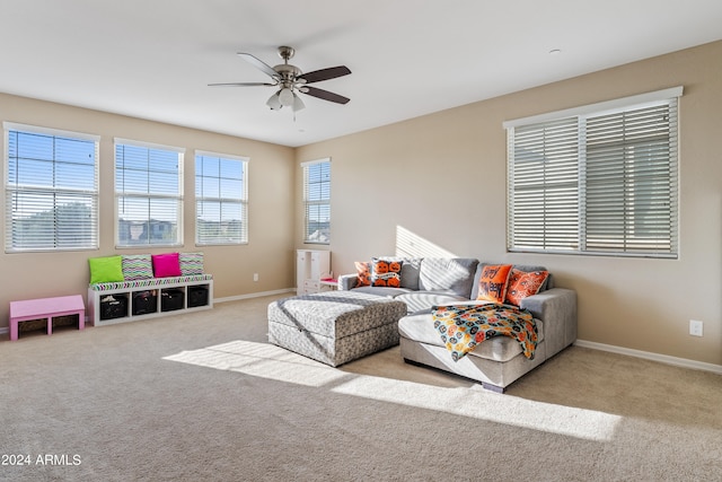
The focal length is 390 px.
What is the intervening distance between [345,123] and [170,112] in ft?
8.17

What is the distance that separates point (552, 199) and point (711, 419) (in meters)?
2.48

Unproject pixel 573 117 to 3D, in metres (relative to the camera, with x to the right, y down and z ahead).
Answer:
(2.32, -1.34, 4.23)

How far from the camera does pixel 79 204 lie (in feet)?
17.2

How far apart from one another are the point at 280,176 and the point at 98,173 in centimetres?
302

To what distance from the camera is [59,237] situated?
509 centimetres

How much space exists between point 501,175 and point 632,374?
2.48 m

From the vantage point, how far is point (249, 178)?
7.07 meters

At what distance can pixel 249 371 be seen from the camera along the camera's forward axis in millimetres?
3395

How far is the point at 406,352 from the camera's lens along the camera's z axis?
356 cm

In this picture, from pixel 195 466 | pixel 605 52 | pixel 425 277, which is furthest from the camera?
pixel 425 277

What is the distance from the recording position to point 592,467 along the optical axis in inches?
80.4

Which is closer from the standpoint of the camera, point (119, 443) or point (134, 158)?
point (119, 443)

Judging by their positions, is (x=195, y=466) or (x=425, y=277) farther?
(x=425, y=277)

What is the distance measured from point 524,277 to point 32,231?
5936 mm

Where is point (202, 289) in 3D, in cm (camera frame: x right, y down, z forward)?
(-248, 76, 608)

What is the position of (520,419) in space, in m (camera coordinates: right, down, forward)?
(1.05, 1.17, 2.54)

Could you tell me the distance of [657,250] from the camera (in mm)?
3742

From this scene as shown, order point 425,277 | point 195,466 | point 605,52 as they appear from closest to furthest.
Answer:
point 195,466 → point 605,52 → point 425,277

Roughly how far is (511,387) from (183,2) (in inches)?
150

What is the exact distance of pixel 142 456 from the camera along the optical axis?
213 cm

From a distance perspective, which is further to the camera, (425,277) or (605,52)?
(425,277)

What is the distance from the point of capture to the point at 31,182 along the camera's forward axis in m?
4.88
